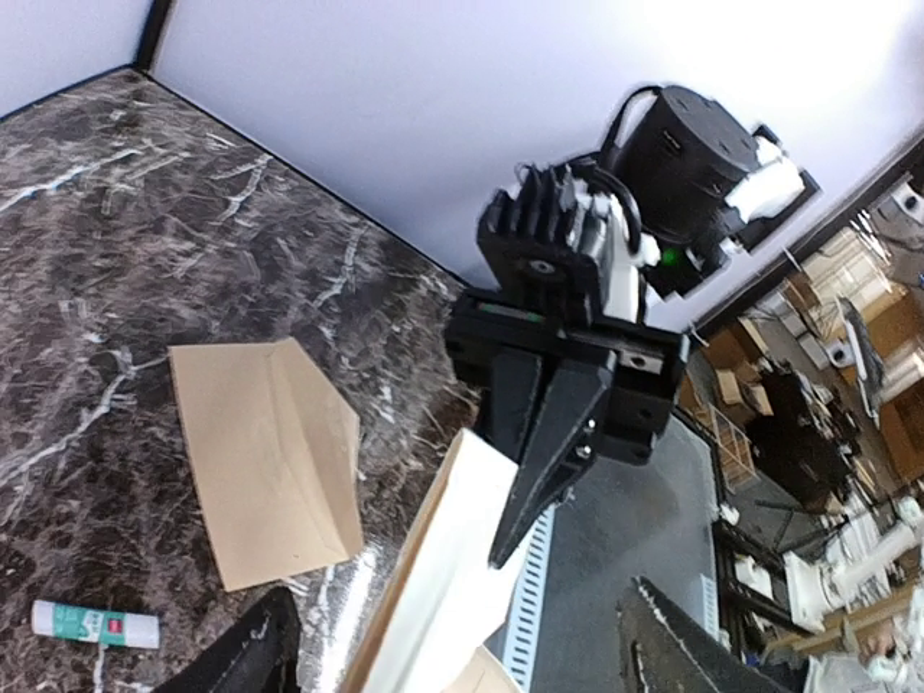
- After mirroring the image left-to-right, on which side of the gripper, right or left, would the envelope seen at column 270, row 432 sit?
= right
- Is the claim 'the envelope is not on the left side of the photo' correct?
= no
